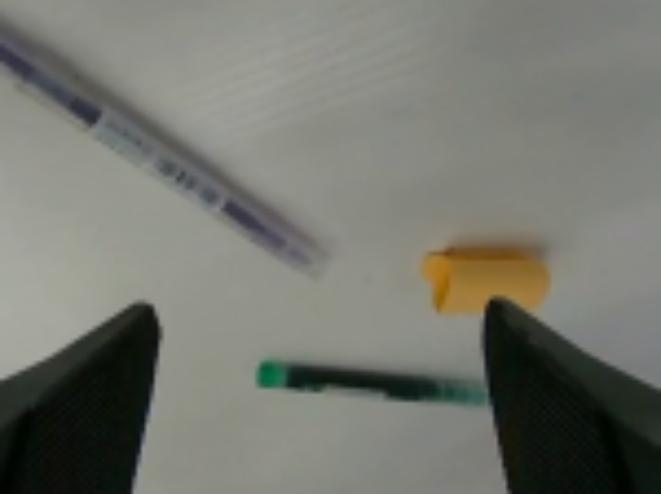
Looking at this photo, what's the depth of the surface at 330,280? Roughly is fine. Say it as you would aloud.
twenty-seven centimetres
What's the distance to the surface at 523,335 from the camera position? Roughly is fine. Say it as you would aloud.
twelve centimetres
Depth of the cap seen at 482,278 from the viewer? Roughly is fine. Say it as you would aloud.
twenty-six centimetres
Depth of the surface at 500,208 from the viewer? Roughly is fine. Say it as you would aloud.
twenty-five centimetres
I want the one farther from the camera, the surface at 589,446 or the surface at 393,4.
the surface at 393,4
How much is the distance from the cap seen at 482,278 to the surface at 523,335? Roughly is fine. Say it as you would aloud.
fourteen centimetres
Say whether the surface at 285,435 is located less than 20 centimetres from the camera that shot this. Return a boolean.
false
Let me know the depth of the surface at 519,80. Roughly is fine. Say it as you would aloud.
twenty-one centimetres
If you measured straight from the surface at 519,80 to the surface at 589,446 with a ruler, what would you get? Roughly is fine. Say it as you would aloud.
fourteen centimetres
